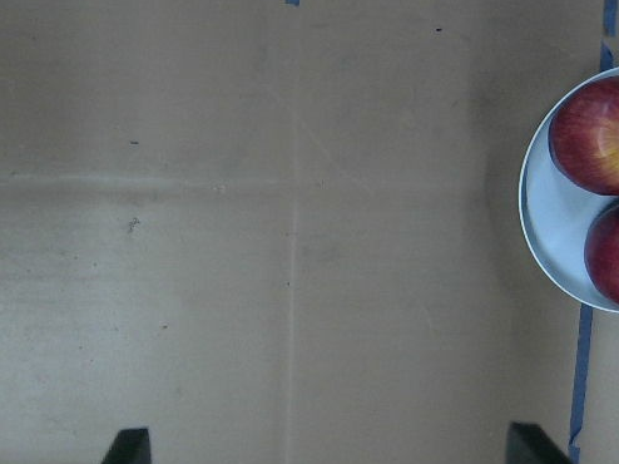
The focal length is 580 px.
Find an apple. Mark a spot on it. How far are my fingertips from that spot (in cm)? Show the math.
Where the fingertips would meet: at (326, 443), depth ≈ 16.0 cm
Apple: at (614, 134), depth ≈ 36.9 cm
Forward = object depth - fingertip depth = 36.9 - 16.0 = 20.9 cm
Right of the fingertips ≈ 19.8 cm
Down from the fingertips ≈ -11.8 cm
Distance = sqrt(forward^2 + right^2 + down^2) = sqrt(20.9^2 + 19.8^2 + (-11.8)^2) = 31.1 cm
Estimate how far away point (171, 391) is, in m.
0.45
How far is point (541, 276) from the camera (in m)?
0.45
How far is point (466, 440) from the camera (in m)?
0.46
